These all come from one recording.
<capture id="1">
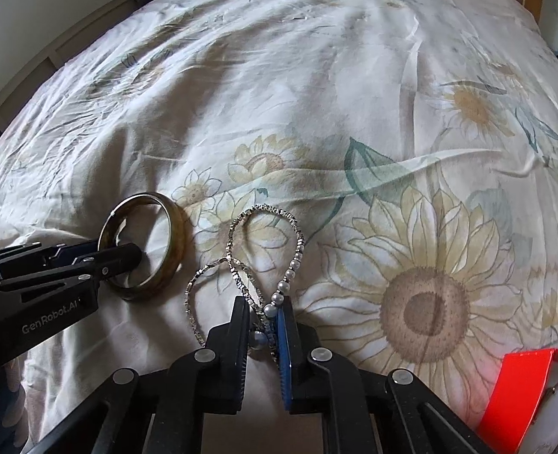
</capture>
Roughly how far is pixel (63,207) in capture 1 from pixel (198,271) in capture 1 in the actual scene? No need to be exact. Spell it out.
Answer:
five inches
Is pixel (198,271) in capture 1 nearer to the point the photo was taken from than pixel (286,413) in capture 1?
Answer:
nope
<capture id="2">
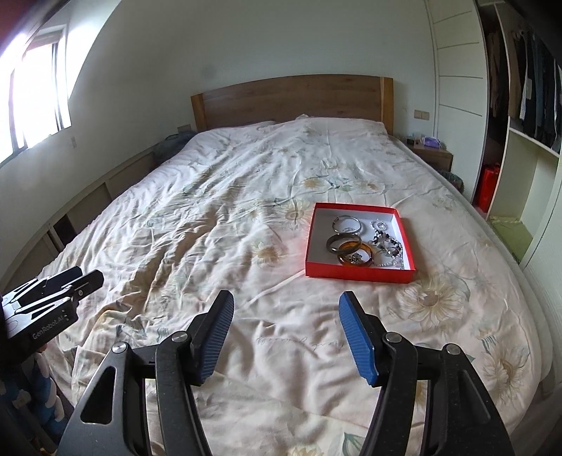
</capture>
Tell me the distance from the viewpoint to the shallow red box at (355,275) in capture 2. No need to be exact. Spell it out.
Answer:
fifteen inches
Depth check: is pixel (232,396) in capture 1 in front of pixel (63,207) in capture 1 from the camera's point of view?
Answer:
yep
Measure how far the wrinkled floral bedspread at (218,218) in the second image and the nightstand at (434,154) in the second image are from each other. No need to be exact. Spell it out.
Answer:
seventy inches
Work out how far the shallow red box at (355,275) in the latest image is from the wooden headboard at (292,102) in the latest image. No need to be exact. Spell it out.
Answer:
seventy inches
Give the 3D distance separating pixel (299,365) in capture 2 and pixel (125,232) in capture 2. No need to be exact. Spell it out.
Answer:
twenty-seven inches
